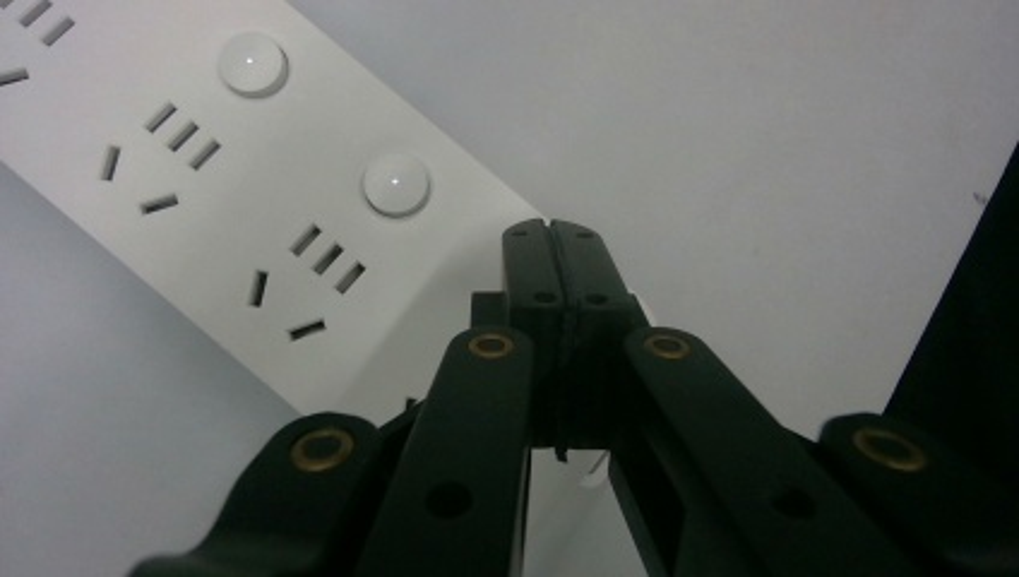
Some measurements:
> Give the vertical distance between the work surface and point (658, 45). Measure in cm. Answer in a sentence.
It's 0.0 cm up.
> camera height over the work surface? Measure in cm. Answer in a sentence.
The camera is at 14.6 cm.
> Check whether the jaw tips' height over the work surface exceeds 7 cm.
no
